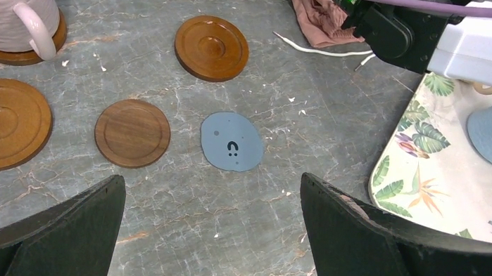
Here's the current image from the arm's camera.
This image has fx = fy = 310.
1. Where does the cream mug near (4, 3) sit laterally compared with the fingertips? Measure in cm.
20.6 left
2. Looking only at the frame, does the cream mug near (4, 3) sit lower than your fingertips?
no
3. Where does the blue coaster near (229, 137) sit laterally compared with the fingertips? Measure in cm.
2.3 right
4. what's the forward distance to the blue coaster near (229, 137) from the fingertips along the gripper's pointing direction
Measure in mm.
182
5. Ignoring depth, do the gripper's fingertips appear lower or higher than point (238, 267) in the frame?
higher
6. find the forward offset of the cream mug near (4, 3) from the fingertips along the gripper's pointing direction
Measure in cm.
21.9
